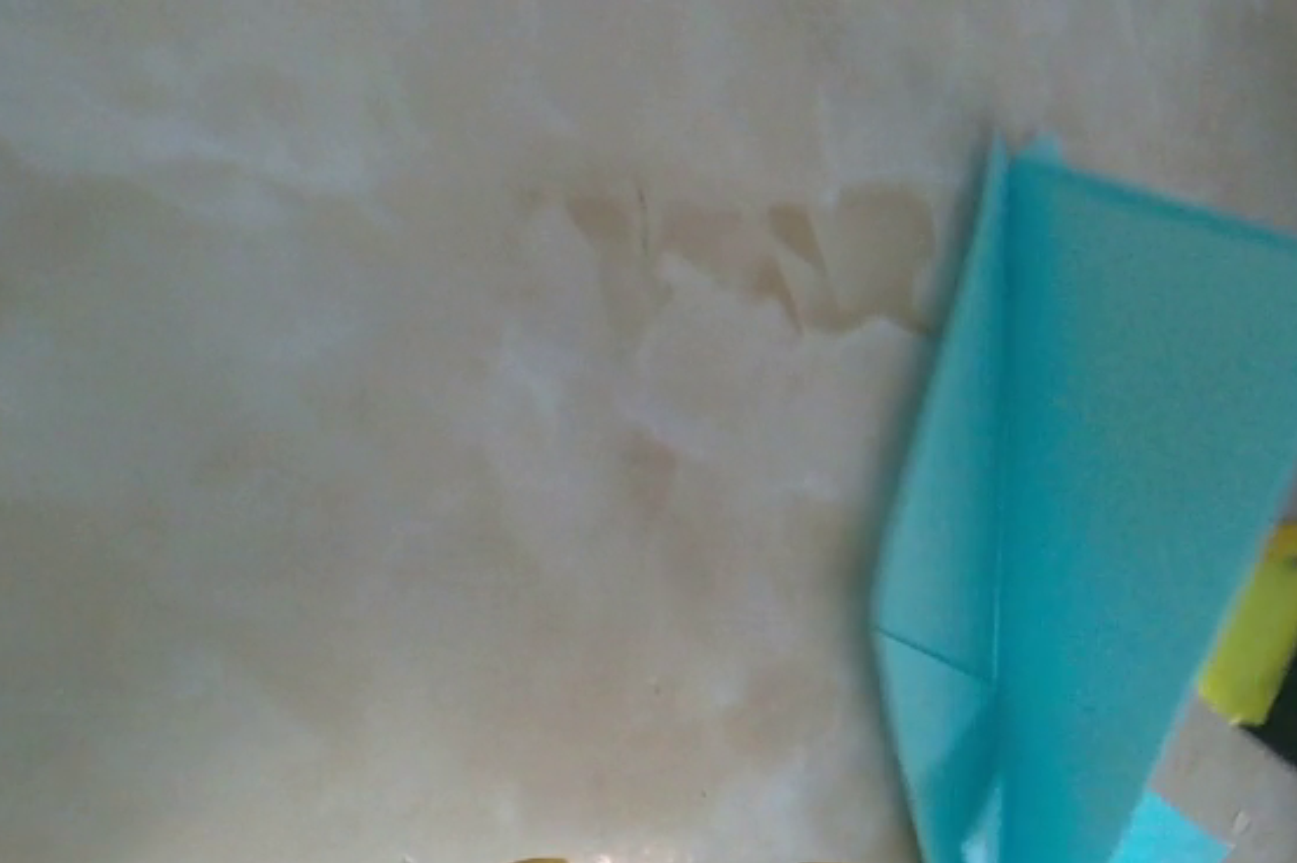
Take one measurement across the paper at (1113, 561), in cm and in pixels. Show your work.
Physical span ≈ 5.9 cm
Edge pixels: (896, 501), (1233, 595)
Apparent span = √((1233 - 896)² + (595 - 501)²) = 350 px
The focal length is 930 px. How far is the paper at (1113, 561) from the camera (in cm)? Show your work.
Depth = focal length · physical span / apparent span = 930 · 5.9 / 350 = 15.7 cm
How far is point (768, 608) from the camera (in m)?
0.165
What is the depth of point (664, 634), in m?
0.153
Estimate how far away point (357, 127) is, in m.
0.119
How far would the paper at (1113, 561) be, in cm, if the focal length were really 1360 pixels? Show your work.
Depth = focal length · physical span / apparent span = 1360 · 5.9 / 350 = 22.9 cm
